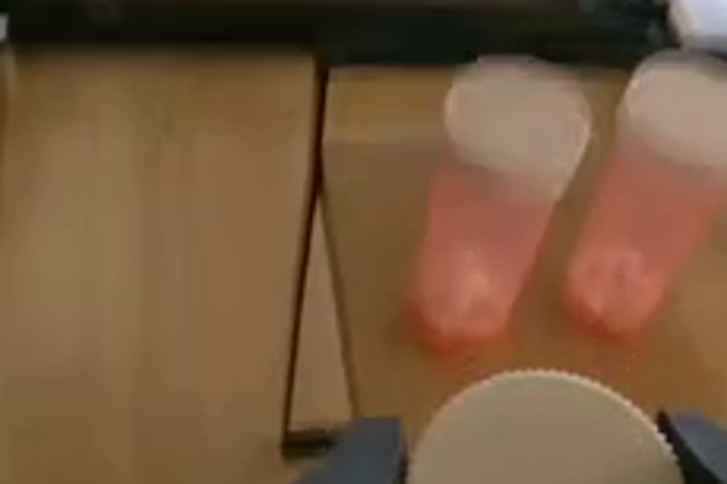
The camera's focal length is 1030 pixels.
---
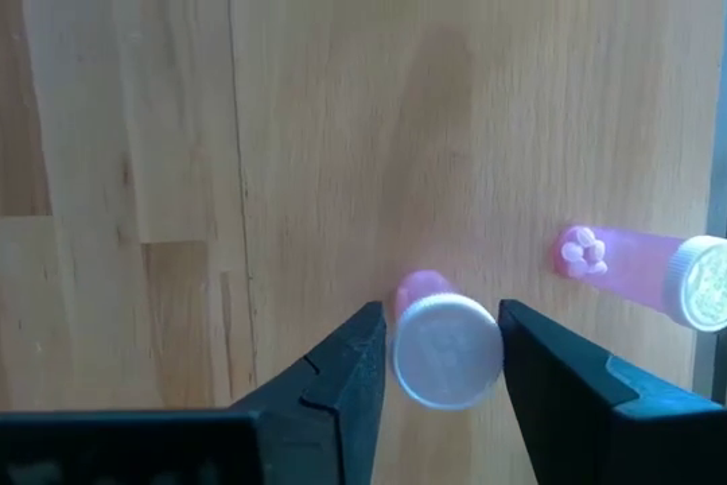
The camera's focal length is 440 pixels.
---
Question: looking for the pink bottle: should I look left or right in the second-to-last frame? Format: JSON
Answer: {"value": "right"}

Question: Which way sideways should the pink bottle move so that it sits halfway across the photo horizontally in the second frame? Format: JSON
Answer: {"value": "left"}

